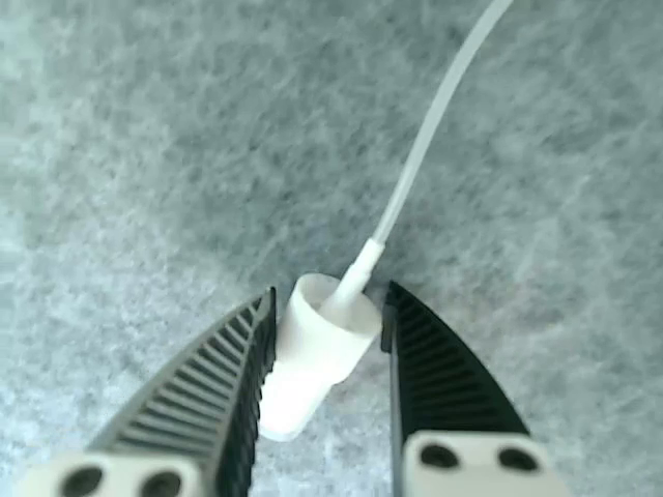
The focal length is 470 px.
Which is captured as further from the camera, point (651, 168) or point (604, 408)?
point (604, 408)

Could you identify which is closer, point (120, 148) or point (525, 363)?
point (120, 148)

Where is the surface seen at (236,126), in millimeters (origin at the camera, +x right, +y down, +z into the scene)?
(-23, -30, 113)

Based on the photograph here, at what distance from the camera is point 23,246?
12.7 cm

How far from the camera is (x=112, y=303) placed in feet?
0.436

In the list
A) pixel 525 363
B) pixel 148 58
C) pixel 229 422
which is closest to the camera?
pixel 229 422

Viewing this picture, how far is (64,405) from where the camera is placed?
0.484 feet

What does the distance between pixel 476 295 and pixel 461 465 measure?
2.51 inches

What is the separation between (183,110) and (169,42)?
1.5 centimetres

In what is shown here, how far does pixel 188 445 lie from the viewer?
0.080 meters

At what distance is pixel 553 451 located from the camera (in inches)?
5.89

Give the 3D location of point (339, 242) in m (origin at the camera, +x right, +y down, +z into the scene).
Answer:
(0.002, -0.002, 0.124)

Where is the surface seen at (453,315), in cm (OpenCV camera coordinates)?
(3.5, 1.8, 13.1)

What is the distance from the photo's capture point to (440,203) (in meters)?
0.119

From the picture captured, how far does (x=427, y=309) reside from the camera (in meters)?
0.115

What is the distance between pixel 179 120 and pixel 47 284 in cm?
6.2

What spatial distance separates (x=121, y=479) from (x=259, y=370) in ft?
0.139

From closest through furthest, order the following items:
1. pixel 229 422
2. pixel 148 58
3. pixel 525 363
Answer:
pixel 229 422 → pixel 148 58 → pixel 525 363

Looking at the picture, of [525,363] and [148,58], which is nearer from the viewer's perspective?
[148,58]

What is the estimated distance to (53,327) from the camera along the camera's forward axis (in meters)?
0.136

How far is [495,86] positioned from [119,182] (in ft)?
0.310

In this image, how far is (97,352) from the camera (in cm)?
13.9
